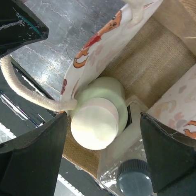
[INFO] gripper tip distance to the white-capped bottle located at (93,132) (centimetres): 2.1
